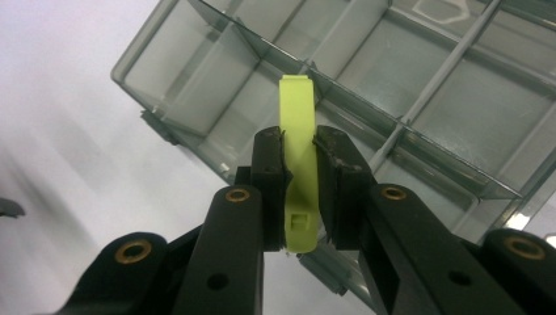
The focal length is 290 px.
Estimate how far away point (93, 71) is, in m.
0.228
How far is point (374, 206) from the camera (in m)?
0.068
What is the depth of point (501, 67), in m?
0.140
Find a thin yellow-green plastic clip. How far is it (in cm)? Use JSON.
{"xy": [302, 221], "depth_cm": 8.8}
